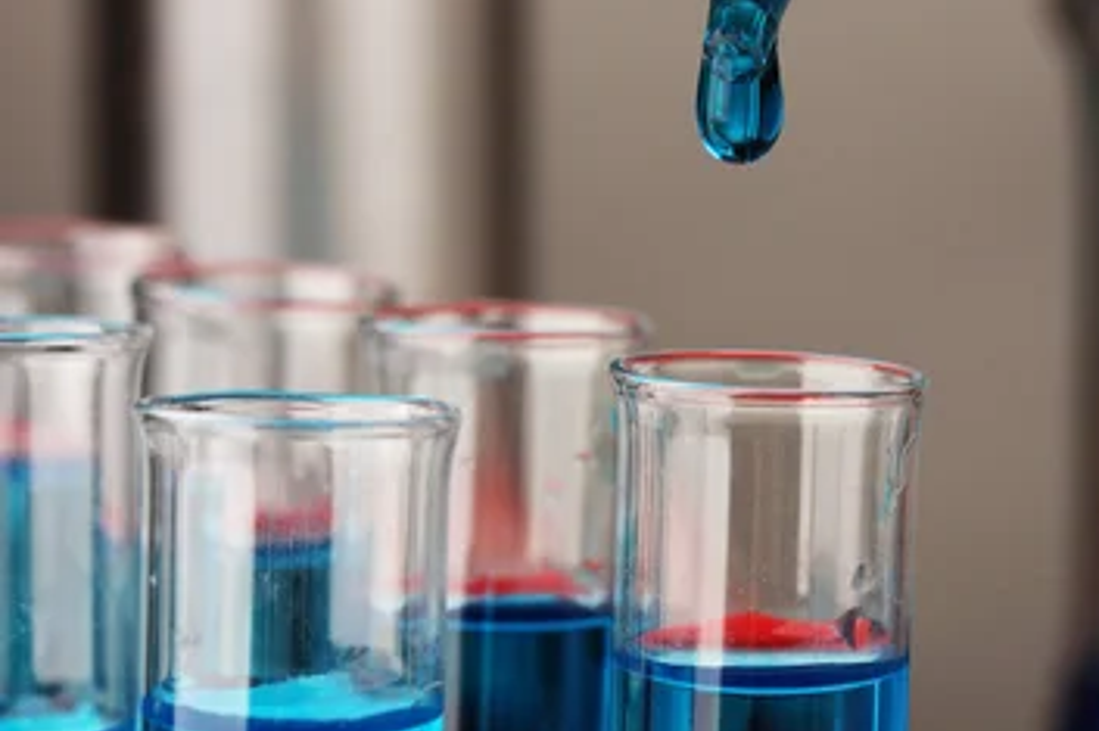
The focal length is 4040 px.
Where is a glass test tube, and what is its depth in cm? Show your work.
Location: (256, 325)
Edges: (141, 318), (393, 303)
Size in the image = sqrt((393 - 141)**2 + (318 - 303)**2) = 252 px
Real size ~ 1.7 cm
Depth = focal length * real size / size in the image = 4040 * 1.7 / 252 = 27.3 cm
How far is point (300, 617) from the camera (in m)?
0.233
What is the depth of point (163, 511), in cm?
23.5
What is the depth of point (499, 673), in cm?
25.2
